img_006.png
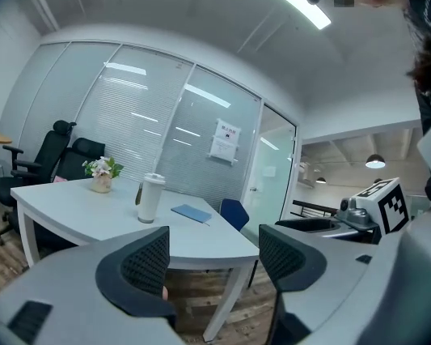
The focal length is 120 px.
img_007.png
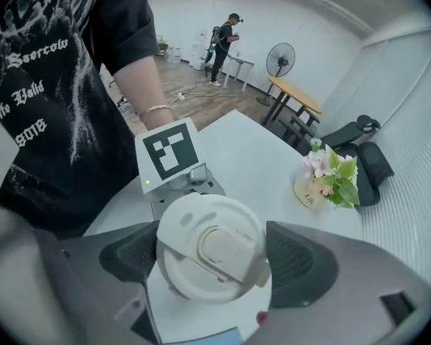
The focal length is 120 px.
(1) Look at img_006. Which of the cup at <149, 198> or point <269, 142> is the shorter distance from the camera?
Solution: the cup at <149, 198>
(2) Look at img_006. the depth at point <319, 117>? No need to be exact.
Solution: 1.9 meters
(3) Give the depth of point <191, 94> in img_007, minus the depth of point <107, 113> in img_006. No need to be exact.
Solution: 1.0 meters
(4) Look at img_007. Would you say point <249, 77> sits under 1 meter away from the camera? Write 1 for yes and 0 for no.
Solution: 0
